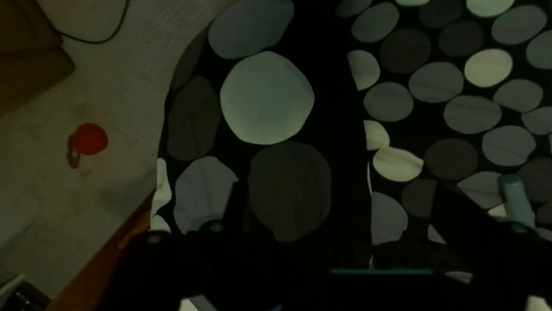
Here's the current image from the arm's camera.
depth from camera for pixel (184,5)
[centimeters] I'd estimate 108 centimeters.
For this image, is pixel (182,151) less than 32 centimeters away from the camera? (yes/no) No
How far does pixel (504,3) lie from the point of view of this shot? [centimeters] About 35 centimeters from the camera.
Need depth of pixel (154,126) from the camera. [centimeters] Estimated at 127 centimeters.
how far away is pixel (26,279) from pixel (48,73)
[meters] Somewhere around 1.18 meters.
